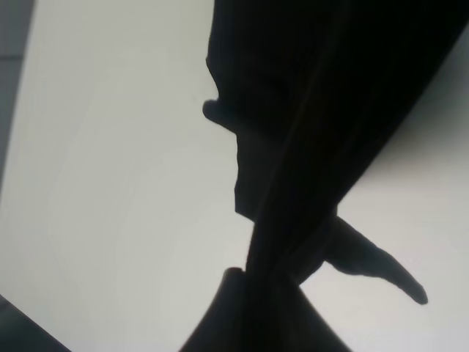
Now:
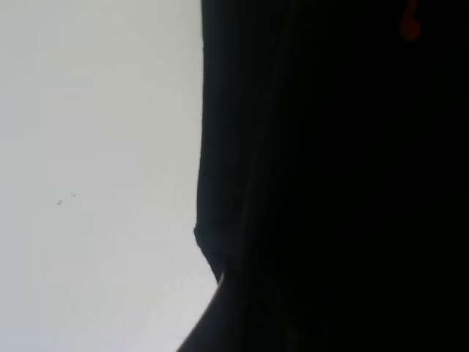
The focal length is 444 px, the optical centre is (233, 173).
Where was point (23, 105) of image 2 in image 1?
[193, 52]
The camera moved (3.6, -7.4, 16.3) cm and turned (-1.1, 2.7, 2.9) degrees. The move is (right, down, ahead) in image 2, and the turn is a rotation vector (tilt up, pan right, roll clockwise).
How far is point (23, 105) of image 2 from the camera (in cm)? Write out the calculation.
Same point in image 1: (193, 52)
Lens distortion: small
Without the rotation = (193, 52) rotated by (1.1, -2.7, -2.9) degrees = (165, 45)
Parallax in x = 165 - 23 = 142 px
Pixels from centre = 165 - 233 = -68 px
Depth = (focal length · move right - pixels from centre · move ahead) / parallax = (444 · 3.6 - (-68) · 16.3) / 142 = (1598.4 - (-1108.4)) / 142 = 2706.8 / 142 = 19.1 cm
